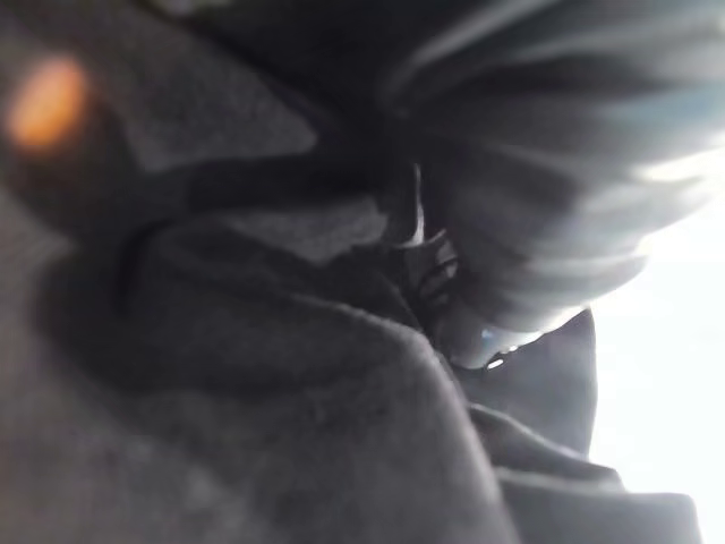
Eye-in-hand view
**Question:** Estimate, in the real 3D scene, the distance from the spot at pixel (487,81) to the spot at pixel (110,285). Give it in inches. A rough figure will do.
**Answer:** 3 inches

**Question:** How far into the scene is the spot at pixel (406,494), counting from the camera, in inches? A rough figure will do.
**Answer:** 3 inches

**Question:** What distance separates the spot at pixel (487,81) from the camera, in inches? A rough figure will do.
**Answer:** 2 inches

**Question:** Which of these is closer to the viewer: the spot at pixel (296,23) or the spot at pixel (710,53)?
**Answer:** the spot at pixel (710,53)

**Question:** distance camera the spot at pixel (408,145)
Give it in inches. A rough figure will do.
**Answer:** 3 inches

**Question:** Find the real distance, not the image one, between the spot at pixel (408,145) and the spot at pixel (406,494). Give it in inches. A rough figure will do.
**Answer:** 3 inches

